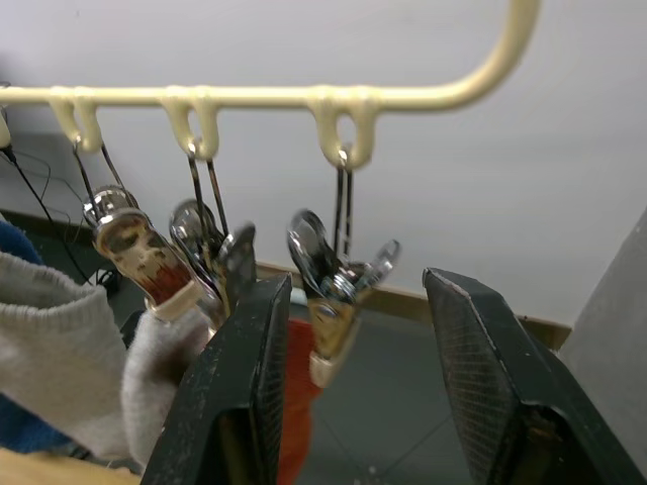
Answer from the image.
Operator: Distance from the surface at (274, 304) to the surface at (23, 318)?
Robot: 18 centimeters
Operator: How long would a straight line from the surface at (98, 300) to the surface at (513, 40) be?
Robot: 23 centimeters
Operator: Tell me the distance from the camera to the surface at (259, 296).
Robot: 8 centimeters
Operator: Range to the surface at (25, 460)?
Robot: 30 centimeters
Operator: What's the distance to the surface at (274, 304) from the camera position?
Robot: 8 centimeters
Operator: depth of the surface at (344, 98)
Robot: 14 centimeters
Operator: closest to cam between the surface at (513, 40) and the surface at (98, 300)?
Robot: the surface at (513, 40)
